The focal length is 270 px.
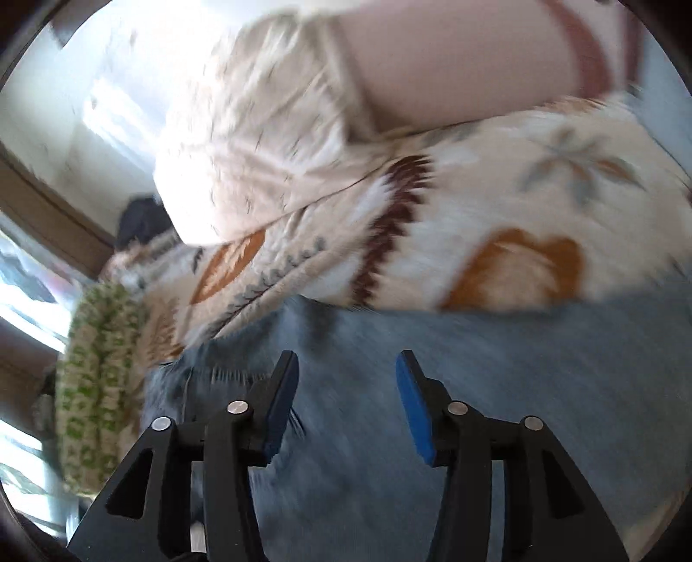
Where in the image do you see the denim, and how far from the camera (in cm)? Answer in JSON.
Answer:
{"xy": [476, 389], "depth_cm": 13.8}

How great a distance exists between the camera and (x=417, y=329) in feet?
0.591

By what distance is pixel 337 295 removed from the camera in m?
0.241

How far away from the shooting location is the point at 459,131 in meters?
0.276

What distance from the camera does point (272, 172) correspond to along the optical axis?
0.971 ft

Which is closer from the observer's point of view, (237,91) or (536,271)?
(536,271)

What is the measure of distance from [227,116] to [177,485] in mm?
382

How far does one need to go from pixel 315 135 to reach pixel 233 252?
0.691 feet

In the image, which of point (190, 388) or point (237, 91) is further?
point (237, 91)

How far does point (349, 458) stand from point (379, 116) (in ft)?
1.253

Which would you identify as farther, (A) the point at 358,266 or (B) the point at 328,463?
(A) the point at 358,266

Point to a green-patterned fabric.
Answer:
[95,389]

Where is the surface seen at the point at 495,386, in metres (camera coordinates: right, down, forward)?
(0.091, 0.058, 0.133)

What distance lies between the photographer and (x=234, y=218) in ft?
1.121

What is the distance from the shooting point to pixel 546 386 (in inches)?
4.47

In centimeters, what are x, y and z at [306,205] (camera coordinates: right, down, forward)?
(-4.8, -10.9, 33.4)

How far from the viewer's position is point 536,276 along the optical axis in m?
0.159

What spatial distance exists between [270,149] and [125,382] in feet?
1.661

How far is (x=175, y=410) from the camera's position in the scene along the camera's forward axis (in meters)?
0.197
